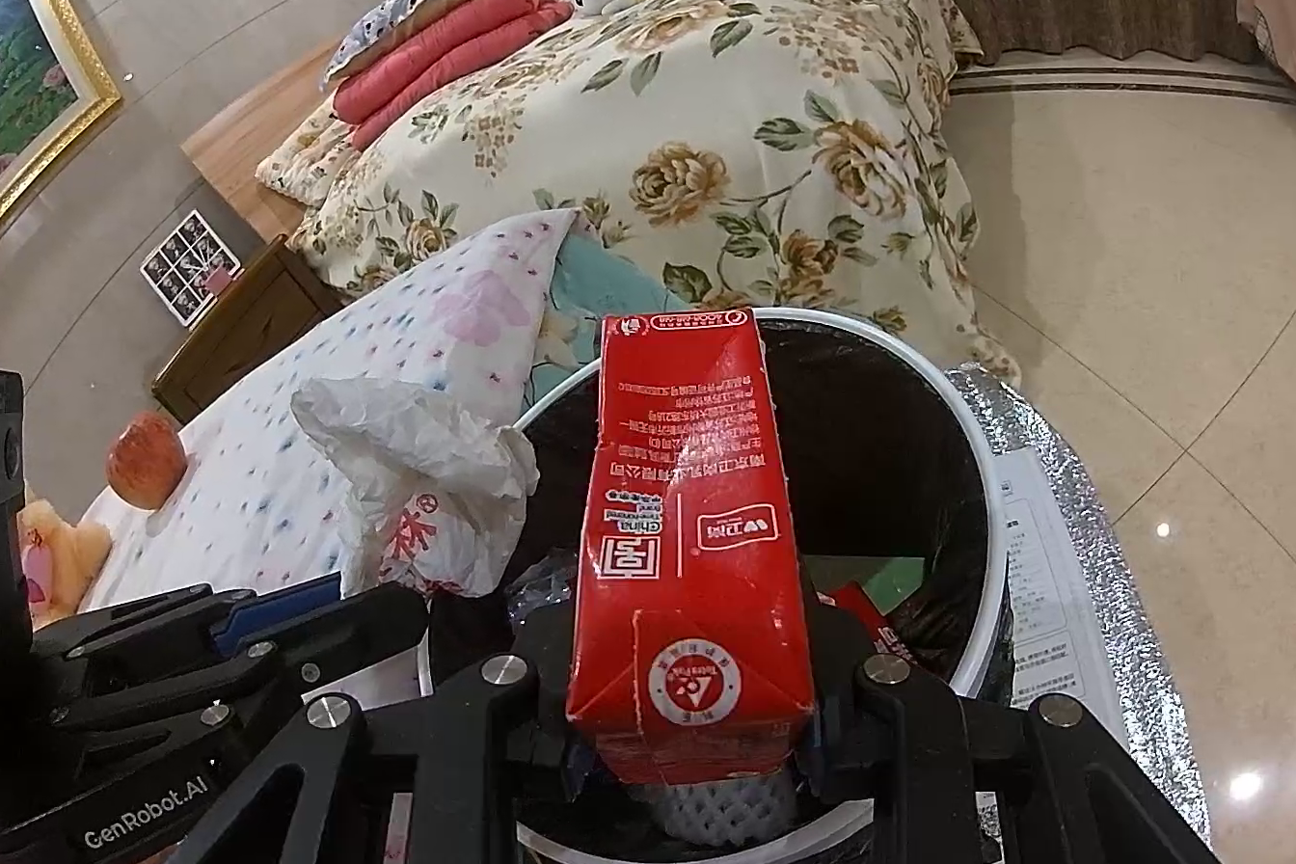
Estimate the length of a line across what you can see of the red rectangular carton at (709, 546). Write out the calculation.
Actual size ≈ 3.1 cm
Edges: (579, 556), (795, 541)
Size in pixels = √((795 - 579)² + (556 - 541)²) = 217 px
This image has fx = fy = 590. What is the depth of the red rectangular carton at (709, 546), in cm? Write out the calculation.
Distance = focal length × actual size / size in pixels = 590 × 3.1 / 217 = 8.4 cm
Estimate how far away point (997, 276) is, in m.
0.80
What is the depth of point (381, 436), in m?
0.13
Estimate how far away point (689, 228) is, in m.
0.80
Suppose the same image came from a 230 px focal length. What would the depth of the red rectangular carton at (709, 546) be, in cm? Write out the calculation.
Distance = focal length × actual size / size in pixels = 230 × 3.1 / 217 = 3.3 cm
